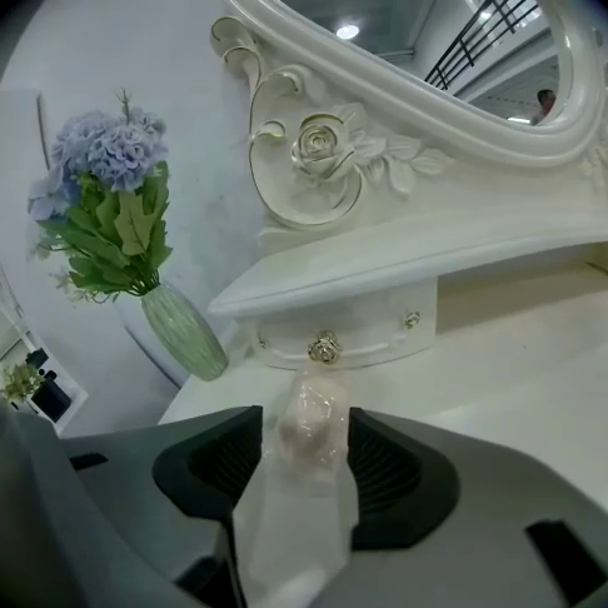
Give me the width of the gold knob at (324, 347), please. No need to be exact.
0.02 m
